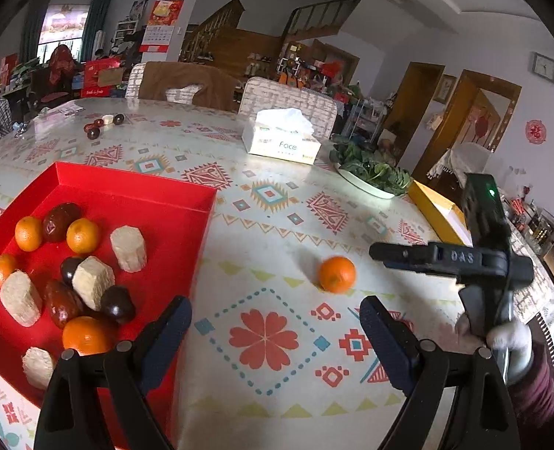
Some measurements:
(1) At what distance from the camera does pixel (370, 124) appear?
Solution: About 358 cm.
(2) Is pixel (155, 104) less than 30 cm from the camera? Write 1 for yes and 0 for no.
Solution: 0
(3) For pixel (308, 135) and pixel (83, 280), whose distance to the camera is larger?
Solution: That would be pixel (308, 135).
